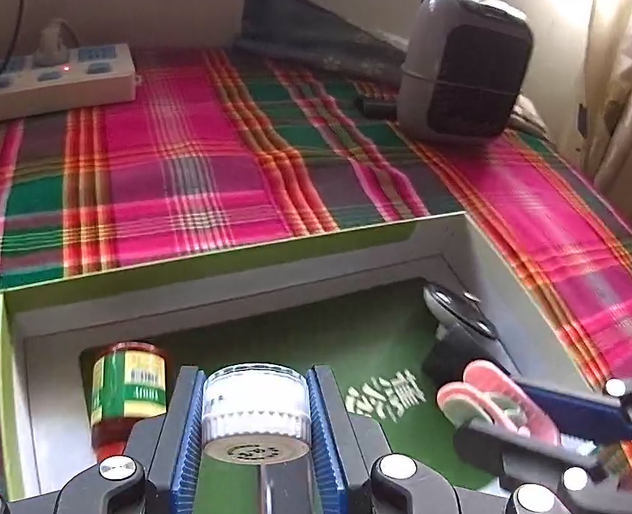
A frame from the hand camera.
The actual distance between the spot at (272, 152) and the spot at (593, 303) is close to 10.2 inches.
Between the spot at (196, 352) and the spot at (123, 307), the distance is 1.5 inches.
In camera coordinates, the spot at (106, 187) has a depth of 10.0 inches.
The camera sees the spot at (272, 152) at a depth of 12.4 inches.
In camera coordinates, the spot at (508, 317) has a depth of 9.2 inches.
Comparing the spot at (196, 352) with the spot at (363, 127), the nearer to the camera is the spot at (196, 352).
Relative to the camera, the spot at (123, 307) sits at a depth of 7.3 inches.
Measured from the camera, the spot at (593, 303) is 11.5 inches away.
